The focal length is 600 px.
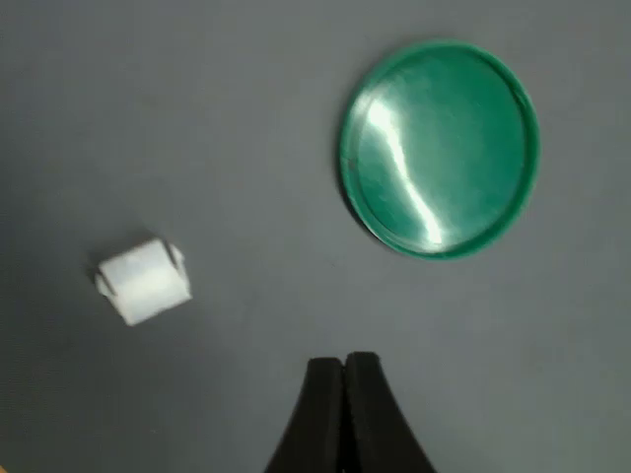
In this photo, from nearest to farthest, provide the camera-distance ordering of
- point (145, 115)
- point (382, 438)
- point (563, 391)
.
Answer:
point (382, 438) < point (145, 115) < point (563, 391)

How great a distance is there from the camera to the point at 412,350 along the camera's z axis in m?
0.264

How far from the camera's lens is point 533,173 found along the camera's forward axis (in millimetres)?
266

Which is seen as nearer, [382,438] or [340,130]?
[382,438]

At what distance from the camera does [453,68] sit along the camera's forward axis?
247 millimetres

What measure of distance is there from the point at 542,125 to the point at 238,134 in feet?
0.439

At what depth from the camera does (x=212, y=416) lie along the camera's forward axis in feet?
0.809

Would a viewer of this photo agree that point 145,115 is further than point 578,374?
No

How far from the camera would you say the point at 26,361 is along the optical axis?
226mm

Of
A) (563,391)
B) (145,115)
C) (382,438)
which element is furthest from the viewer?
(563,391)

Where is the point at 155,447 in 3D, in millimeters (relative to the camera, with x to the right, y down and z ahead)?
(-65, 85, 244)

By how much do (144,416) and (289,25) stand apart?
0.539 ft

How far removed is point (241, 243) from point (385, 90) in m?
0.085

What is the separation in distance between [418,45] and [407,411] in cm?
15.7

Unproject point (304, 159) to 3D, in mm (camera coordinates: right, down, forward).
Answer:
(-5, -32, 243)

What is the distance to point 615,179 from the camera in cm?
28.0

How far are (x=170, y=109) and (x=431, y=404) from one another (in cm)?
16.9

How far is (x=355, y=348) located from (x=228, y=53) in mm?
130

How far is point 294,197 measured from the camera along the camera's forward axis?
24.4cm

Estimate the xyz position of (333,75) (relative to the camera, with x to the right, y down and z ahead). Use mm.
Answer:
(7, -65, 239)

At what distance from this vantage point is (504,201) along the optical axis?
0.266 m

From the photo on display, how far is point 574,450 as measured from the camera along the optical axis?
301mm

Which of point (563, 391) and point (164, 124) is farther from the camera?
point (563, 391)
